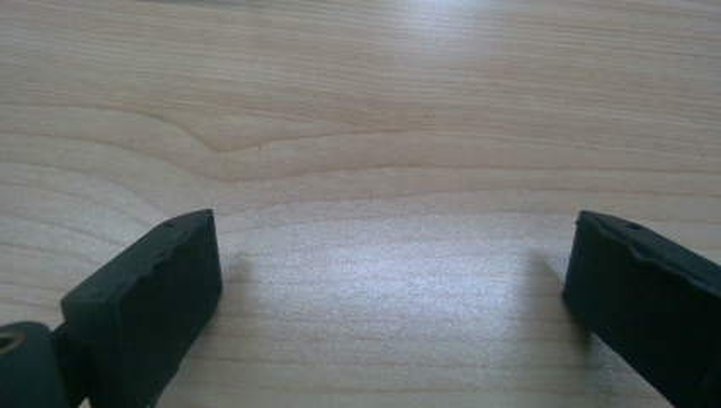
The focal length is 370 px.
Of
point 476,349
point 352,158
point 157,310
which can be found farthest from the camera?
point 352,158

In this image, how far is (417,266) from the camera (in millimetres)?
103

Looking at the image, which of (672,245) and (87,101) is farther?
(87,101)

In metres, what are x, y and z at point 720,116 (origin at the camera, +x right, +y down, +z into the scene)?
(0.125, -0.030, 0.128)

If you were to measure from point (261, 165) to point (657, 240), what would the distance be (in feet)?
0.333

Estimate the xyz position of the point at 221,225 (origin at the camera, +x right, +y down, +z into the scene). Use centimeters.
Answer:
(-4.0, 0.6, 10.8)

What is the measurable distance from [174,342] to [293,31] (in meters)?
0.121

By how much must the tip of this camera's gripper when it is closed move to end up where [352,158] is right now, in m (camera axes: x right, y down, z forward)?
(-0.011, -0.021, 0.006)

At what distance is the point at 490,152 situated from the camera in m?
0.120

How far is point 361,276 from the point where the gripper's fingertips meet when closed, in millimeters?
19

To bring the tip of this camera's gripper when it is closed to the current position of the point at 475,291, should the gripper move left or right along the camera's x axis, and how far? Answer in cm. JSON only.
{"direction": "right", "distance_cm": 2.3}

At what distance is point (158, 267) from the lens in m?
0.064

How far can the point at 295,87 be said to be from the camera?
0.131 m

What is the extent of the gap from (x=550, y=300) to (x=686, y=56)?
117mm

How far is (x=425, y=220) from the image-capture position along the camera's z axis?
0.109 m

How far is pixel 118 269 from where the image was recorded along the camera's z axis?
6.1 cm

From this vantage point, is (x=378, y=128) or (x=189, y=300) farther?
(x=378, y=128)

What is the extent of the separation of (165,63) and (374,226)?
0.100 metres

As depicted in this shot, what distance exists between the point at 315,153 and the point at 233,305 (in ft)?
0.169

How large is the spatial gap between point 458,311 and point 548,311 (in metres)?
0.024

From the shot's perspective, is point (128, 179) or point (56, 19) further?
point (56, 19)

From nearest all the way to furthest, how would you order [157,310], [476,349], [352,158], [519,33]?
1. [157,310]
2. [476,349]
3. [352,158]
4. [519,33]

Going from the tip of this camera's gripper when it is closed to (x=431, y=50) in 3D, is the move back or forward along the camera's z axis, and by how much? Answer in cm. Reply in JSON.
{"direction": "forward", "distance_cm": 2.8}

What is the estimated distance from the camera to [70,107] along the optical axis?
0.415ft

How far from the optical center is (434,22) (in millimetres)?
147

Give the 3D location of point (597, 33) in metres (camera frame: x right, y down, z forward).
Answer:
(0.094, -0.067, 0.145)

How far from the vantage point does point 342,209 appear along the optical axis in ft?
0.363
